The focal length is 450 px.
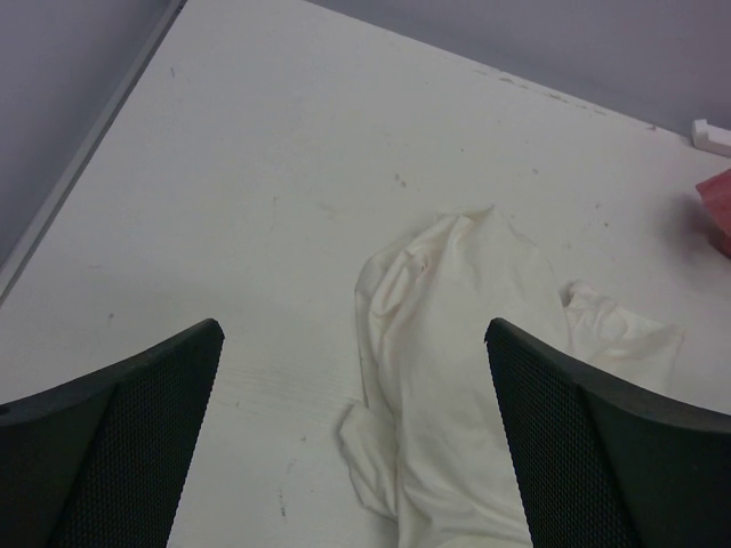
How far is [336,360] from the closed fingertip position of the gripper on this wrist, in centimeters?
26.3

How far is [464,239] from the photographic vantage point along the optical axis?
1.344 feet

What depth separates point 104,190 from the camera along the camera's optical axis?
419mm

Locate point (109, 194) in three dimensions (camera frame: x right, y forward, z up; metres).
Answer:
(-0.250, 0.418, 0.079)

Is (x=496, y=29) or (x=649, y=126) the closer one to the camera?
(x=496, y=29)

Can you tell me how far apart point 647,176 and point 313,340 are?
0.51 meters

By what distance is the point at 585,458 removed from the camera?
8.5 centimetres

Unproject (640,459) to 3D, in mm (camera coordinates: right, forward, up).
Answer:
(41, 67, -28)

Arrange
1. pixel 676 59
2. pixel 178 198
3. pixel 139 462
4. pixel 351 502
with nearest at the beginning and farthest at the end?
pixel 139 462 < pixel 351 502 < pixel 178 198 < pixel 676 59

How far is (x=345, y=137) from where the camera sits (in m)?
0.51

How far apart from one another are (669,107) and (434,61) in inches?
14.32

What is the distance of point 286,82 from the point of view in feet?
1.72

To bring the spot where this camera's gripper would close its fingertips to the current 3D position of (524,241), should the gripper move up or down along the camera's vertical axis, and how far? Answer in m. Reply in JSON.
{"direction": "up", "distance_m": 0.058}

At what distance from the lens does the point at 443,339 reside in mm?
363

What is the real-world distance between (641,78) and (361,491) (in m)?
0.66

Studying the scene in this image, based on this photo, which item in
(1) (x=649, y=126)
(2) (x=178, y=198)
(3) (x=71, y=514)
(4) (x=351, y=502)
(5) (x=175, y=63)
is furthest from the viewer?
(1) (x=649, y=126)

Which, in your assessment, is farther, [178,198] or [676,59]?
[676,59]

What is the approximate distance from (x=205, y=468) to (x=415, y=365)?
18.4 cm

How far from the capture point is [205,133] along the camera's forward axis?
0.47m

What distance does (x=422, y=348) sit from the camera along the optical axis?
0.36 m

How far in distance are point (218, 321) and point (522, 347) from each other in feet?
1.07

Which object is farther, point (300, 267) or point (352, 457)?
point (300, 267)

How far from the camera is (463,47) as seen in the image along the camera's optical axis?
0.63 metres

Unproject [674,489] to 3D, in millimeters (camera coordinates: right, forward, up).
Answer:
(42, 61, -29)

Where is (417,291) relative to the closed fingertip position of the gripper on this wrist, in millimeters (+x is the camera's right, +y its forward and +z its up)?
(47, 242, 12)

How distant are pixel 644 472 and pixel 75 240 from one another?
45.3cm

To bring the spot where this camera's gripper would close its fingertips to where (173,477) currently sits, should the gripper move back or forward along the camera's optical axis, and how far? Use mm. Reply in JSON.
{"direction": "back", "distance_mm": 33}
